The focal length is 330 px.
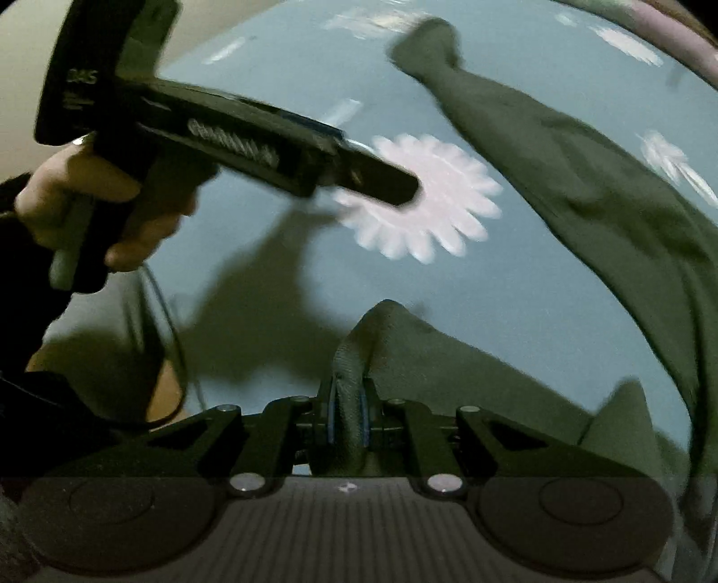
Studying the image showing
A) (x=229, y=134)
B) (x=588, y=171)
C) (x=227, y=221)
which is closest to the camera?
(x=229, y=134)

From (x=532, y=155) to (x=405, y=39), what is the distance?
0.851 ft

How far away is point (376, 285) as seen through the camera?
0.774 feet

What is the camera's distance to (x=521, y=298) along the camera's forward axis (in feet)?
0.661

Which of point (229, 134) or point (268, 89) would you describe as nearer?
point (229, 134)

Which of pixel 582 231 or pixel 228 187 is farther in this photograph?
pixel 228 187

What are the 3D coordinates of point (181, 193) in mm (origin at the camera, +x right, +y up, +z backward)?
(-84, 58, -147)

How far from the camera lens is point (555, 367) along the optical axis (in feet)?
0.581

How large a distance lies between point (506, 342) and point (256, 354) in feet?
0.577

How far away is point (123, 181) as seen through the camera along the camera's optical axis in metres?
0.124

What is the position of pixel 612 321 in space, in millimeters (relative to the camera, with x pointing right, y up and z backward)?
(177, -8, -173)

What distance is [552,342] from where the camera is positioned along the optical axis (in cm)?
18.3

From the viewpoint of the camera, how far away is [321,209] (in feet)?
0.918

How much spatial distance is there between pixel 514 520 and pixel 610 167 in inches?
12.39

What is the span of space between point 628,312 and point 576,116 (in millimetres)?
226

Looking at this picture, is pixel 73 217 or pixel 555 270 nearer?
pixel 73 217

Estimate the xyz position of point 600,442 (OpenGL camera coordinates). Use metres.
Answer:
(0.146, -0.078, -0.142)

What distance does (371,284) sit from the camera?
237mm

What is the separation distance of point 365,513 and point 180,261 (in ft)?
1.082

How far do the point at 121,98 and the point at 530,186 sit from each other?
27.5cm

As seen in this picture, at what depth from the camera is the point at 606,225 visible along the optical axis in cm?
19.4

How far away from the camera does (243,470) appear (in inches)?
2.31

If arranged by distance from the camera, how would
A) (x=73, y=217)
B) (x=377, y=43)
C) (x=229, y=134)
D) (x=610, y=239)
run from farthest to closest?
(x=377, y=43) > (x=610, y=239) > (x=73, y=217) > (x=229, y=134)
